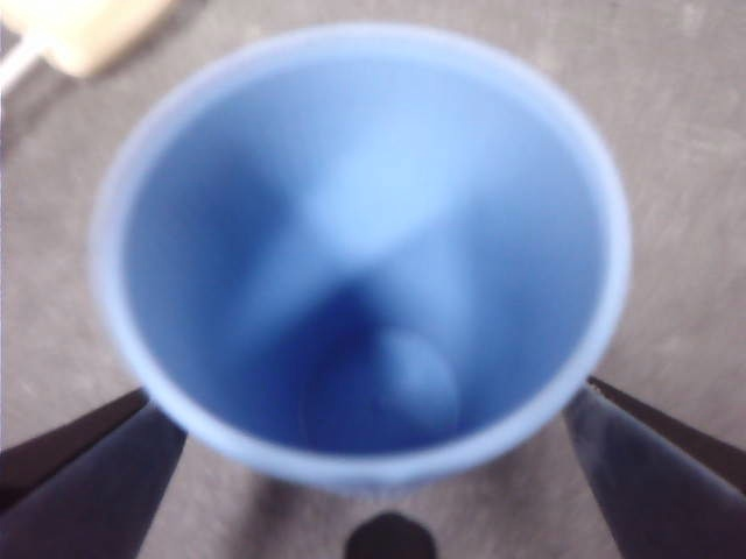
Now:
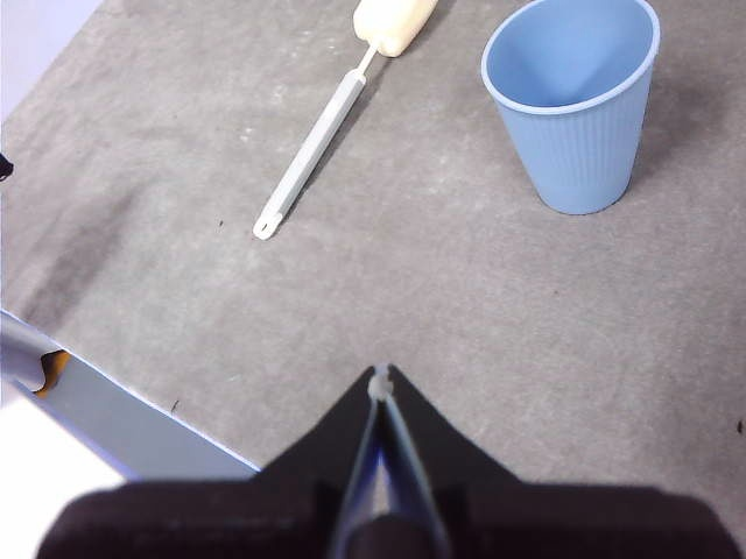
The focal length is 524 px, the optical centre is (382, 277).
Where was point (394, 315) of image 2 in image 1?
out of view
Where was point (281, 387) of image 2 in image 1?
out of view
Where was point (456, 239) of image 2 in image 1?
hidden
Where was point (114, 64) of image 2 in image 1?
out of view
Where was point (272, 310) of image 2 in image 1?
out of view
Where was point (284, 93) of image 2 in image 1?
out of view
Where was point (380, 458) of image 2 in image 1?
on the gripper
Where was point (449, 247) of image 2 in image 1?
hidden
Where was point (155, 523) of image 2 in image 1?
on the gripper
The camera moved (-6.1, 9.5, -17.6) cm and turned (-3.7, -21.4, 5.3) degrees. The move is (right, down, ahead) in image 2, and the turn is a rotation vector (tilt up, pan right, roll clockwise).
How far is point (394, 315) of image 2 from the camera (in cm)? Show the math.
Same point in image 1: out of view, so can't triangulate
Estimated depth ≈ 35.2 cm
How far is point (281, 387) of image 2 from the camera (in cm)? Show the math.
Same point in image 1: out of view, so can't triangulate
Estimated depth ≈ 36.2 cm
